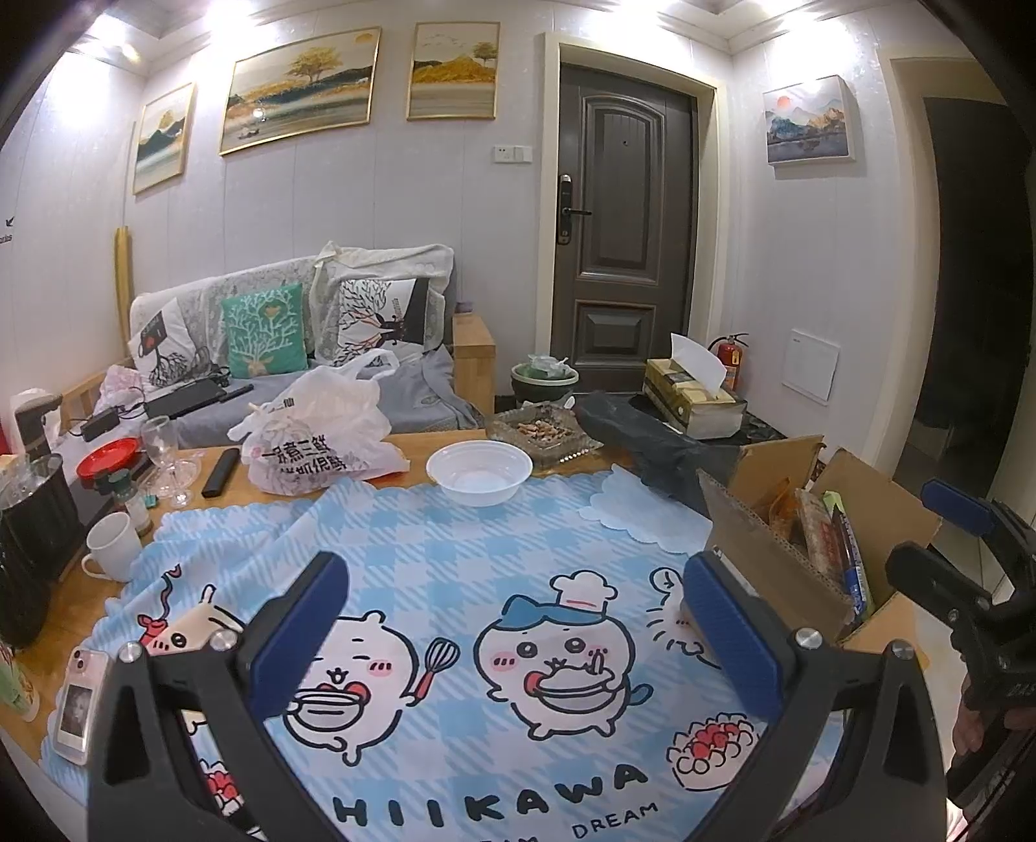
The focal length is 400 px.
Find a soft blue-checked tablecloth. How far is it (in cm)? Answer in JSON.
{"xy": [453, 550], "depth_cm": 42.9}
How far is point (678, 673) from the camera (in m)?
0.28
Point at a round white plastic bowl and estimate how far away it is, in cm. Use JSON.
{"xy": [480, 471], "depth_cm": 57.1}
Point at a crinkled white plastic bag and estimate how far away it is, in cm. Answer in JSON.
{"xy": [324, 434], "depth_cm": 45.0}
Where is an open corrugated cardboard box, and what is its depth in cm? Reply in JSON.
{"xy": [731, 518], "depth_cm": 23.6}
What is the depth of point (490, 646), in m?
0.31
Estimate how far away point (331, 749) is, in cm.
20.3
